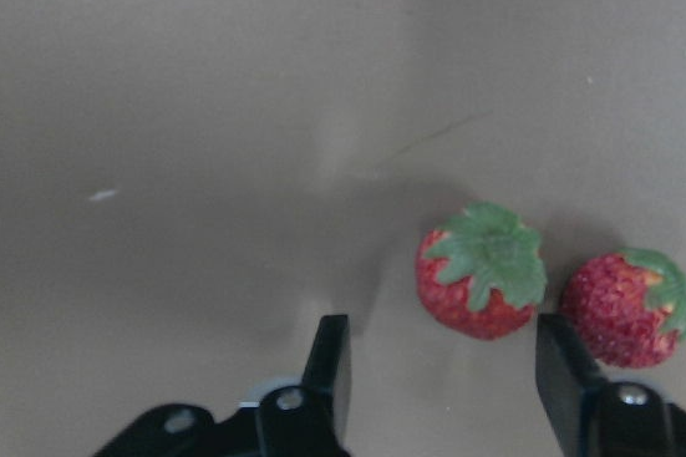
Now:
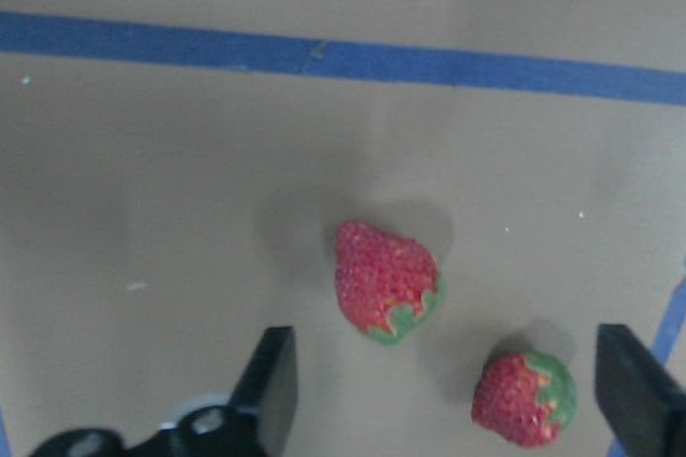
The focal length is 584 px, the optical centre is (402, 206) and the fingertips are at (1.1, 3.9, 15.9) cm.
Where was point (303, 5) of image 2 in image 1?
out of view
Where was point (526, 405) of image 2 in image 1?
[632, 311]
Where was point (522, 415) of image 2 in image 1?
[628, 324]
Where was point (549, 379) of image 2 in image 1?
[660, 276]
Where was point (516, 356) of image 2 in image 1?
[609, 256]
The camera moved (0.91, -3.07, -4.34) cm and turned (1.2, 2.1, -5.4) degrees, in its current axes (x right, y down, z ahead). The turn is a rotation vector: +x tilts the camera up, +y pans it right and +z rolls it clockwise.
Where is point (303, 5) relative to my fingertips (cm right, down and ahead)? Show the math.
In image 1: out of view, so can't triangulate
Estimated depth ≈ 14.8 cm
Right of the camera = (x - centre x) × depth / focal length = (303 - 402) × 14.8 / 584 = -2.5 cm
Down from the camera = (y - centre y) × depth / focal length = (5 - 206) × 14.8 / 584 = -5.1 cm
From the fingertips = (right, down, depth) - fingertips = (-2.5, -5.1, 14.8) - (1.1, 3.9, 15.9) = (-3.6, -9.0, -1.1) cm
Between the fingers? no
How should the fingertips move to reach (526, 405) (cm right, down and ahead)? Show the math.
In image 1: (632, 311)
Lens distortion: small
With the camera's turn undone = (632, 311) rotated by (-1.2, -2.1, 5.4) degrees = (597, 342)
Disparity in x = 597 - 526 = 71 px
Pixels from centre = 597 - 402 = 195 px
Depth = (focal length × move right - pixels from centre × move ahead) / disparity = (584 × 0.91 - 195 × (-4.34)) / 71 = (531.44 - (-846.3)) / 71 = 1377.74 / 71 = 19.4 cm
Right of the camera = (x - centre x) × depth / focal length = (526 - 402) × 19.4 / 584 = 4.1 cm
Down from the camera = (y - centre y) × depth / focal length = (405 - 206) × 19.4 / 584 = 6.6 cm
From the fingertips = (right, down, depth) - fingertips = (4.1, 6.6, 19.4) - (1.1, 3.9, 15.9) = (3.0, 2.7, 3.5) cm
Between the fingers? no
